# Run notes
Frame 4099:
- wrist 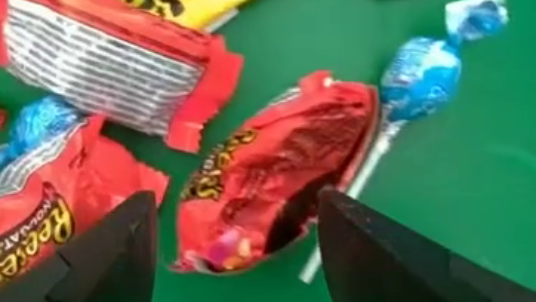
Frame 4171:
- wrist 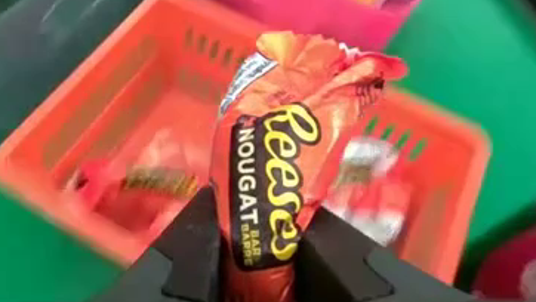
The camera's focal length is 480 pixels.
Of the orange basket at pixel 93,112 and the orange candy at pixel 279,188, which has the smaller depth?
the orange candy
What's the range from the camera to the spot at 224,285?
8.4 centimetres
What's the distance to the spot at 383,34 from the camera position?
23.3 centimetres
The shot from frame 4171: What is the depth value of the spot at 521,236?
18.0 centimetres
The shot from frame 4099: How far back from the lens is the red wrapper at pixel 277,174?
11.2 centimetres
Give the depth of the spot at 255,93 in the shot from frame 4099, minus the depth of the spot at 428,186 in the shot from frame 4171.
-5.9 centimetres
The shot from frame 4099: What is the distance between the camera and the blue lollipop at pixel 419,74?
13.6 centimetres
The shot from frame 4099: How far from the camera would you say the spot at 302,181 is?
11.5 centimetres
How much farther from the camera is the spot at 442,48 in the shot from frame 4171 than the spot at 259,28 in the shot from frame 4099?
16.1 centimetres
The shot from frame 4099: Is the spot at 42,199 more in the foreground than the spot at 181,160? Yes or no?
yes
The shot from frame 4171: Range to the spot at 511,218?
19.6 centimetres
